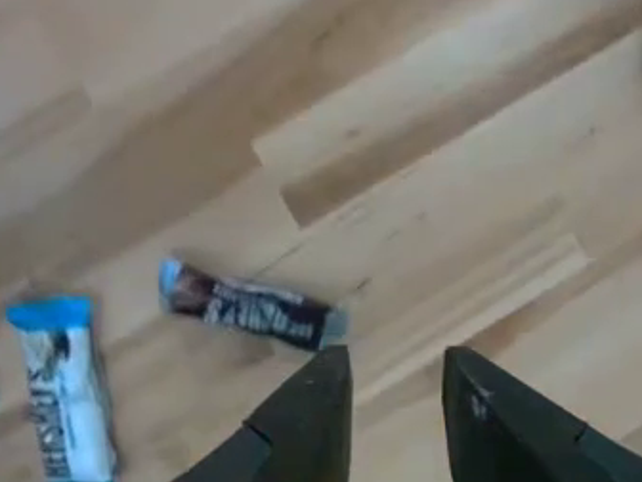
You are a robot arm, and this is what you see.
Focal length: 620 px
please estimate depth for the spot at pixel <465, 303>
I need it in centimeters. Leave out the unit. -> 29.4
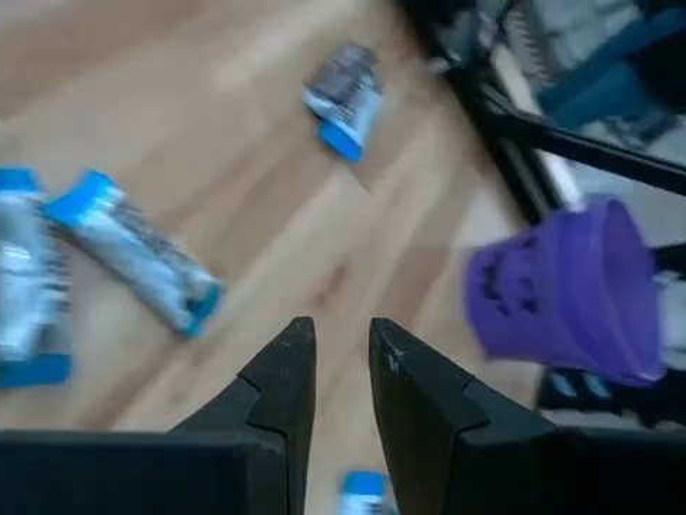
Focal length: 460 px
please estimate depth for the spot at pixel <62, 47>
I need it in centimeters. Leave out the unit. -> 21.6
